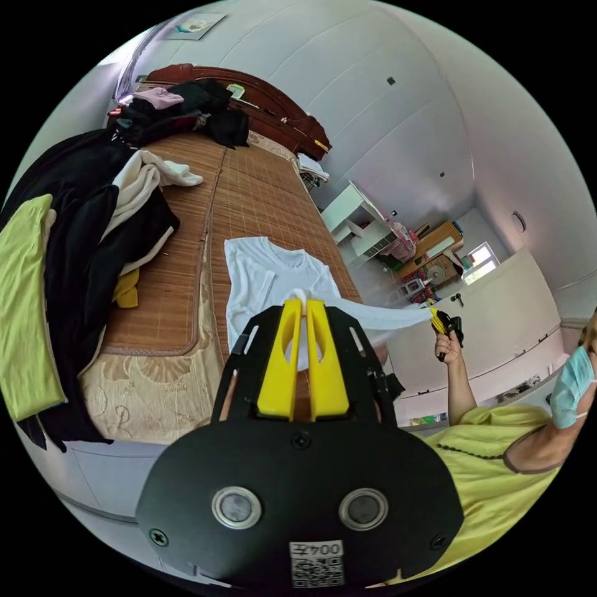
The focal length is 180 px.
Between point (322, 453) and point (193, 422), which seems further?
point (193, 422)

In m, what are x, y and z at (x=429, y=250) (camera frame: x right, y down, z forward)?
(4.233, -1.764, 4.718)

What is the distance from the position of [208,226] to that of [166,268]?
28.4 centimetres

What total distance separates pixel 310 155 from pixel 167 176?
95.53 inches

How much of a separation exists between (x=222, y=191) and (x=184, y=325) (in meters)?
0.796

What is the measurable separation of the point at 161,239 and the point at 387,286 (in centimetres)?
472.2

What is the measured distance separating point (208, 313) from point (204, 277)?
5.51 inches

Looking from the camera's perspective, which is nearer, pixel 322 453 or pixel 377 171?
pixel 322 453

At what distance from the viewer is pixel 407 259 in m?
4.817

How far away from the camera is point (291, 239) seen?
0.993 meters

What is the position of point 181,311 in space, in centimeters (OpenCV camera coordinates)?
(-34.7, 2.3, 44.4)

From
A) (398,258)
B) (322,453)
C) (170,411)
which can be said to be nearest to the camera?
(322,453)

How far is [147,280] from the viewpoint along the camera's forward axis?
407 millimetres

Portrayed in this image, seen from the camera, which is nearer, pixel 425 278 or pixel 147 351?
pixel 147 351

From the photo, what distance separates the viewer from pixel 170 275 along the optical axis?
467 millimetres

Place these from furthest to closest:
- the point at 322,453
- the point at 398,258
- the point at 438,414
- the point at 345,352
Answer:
the point at 398,258, the point at 438,414, the point at 345,352, the point at 322,453

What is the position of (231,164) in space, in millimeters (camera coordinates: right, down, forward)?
(-531, -1055, 1021)

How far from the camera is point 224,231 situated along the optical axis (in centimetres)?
69.6

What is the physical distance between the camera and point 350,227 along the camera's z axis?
2984 mm

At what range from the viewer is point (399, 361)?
92.43 inches

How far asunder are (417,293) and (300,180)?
186.47 inches

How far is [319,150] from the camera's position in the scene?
6.717 feet

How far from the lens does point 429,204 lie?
11.633 ft
